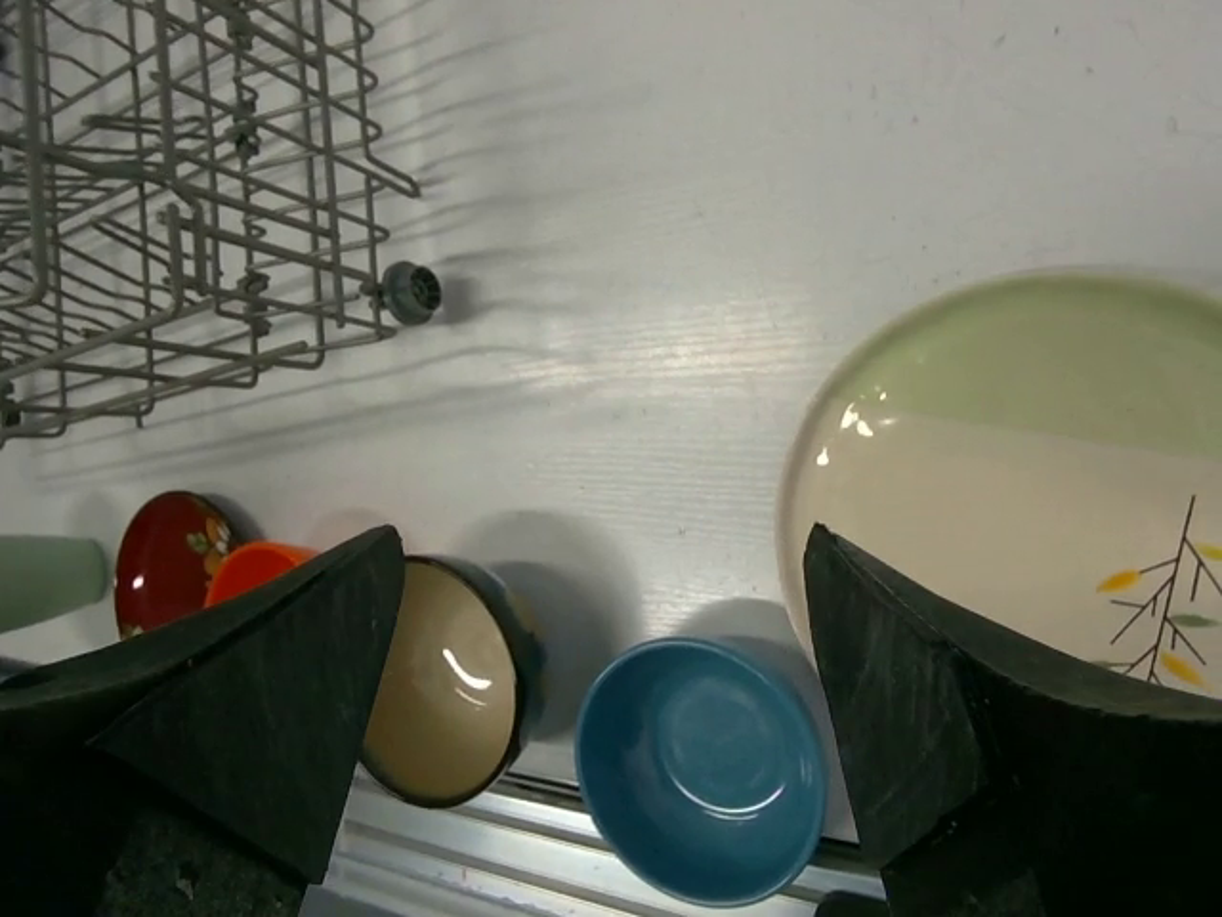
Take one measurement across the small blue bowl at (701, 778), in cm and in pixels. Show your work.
Physical size ~ 11.3 cm
Edge pixels: (577, 772), (823, 772)
Size in pixels = 823 - 577 = 246 px
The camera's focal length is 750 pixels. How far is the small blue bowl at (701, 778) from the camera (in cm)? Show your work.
Depth = focal length * physical size / size in pixels = 750 * 11.3 / 246 = 34.5 cm
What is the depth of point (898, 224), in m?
0.327
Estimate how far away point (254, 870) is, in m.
0.091
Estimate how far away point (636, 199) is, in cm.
38.4
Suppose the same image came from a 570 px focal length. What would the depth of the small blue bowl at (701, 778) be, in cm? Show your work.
Depth = focal length * physical size / size in pixels = 570 * 11.3 / 246 = 26.2 cm
